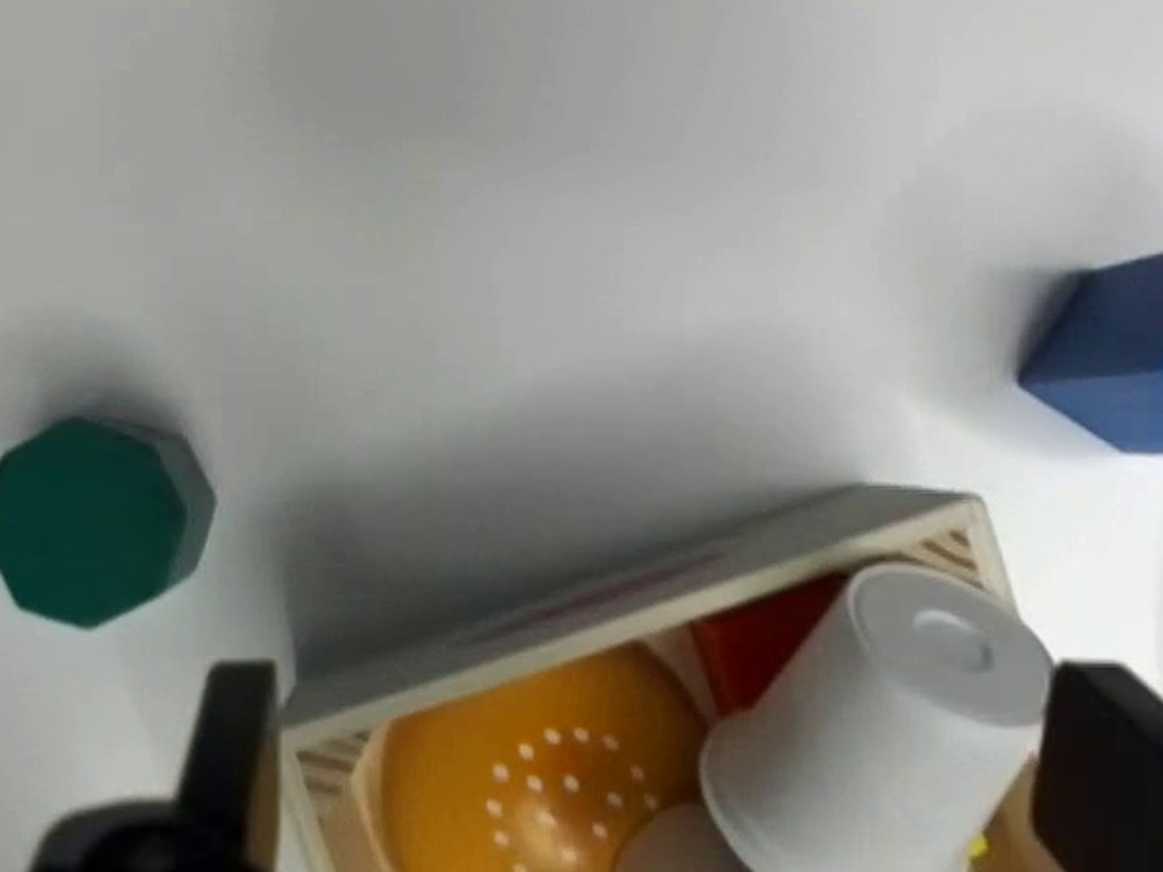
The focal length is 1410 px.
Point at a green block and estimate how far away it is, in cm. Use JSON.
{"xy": [97, 516], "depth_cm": 25.7}
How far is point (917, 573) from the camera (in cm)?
23.3
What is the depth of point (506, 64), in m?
0.296
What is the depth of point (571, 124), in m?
0.297
